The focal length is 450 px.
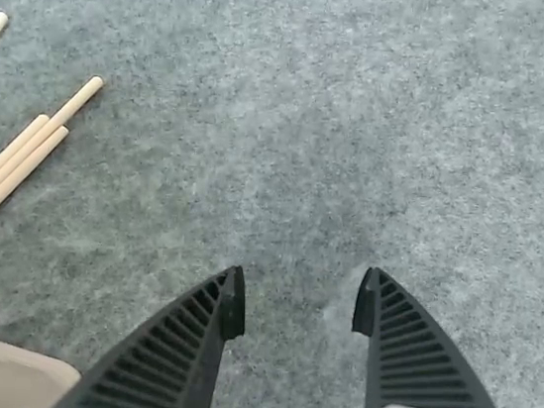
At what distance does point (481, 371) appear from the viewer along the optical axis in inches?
7.07

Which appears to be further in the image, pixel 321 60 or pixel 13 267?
pixel 321 60

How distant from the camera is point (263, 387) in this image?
17.4cm

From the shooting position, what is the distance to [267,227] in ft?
0.657

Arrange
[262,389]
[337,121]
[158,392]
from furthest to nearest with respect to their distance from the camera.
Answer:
1. [337,121]
2. [262,389]
3. [158,392]

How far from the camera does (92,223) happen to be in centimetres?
19.8

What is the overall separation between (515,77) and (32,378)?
0.264 m

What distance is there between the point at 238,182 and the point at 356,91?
0.079 metres

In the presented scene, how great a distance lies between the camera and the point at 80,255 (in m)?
0.192

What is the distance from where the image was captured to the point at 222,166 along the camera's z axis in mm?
211

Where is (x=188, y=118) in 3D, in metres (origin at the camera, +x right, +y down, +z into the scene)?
(-0.041, -0.042, 0.221)

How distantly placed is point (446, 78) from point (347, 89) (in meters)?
0.052

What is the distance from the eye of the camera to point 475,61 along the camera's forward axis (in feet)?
0.788

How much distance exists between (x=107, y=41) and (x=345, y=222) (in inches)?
6.15

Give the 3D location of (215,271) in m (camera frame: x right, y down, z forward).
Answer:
(-0.024, 0.029, 0.191)

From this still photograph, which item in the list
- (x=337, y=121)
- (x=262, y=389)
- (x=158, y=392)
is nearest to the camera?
(x=158, y=392)

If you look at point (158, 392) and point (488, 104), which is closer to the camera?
point (158, 392)

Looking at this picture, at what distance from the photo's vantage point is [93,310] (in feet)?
0.603

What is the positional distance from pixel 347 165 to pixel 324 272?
54mm

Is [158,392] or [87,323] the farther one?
[87,323]

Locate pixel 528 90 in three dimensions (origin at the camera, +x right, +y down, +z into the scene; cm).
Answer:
(13.2, -5.8, 23.4)

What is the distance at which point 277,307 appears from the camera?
7.35 inches

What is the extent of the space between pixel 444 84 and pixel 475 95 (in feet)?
0.053
